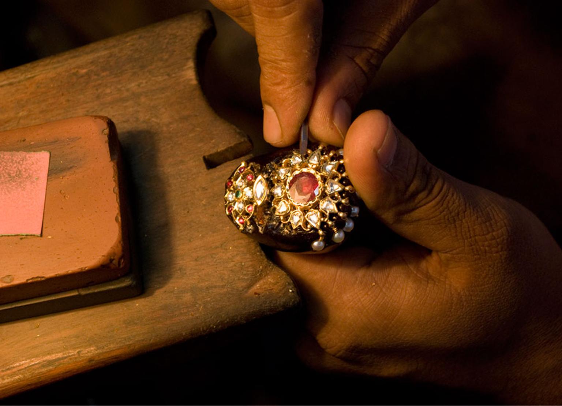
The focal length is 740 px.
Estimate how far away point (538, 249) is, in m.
0.308
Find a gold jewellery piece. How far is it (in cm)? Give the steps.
Pixel: (294, 200)
Endpoints: (224, 196), (359, 202)
Size in pixels = √((359 - 224)² + (202 - 196)²) = 135 px
True size ≈ 5.0 cm
Depth = focal length × true size / size in pixels = 740 × 5.0 / 135 = 27.4 cm
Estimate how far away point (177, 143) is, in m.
0.313
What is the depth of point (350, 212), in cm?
27.2
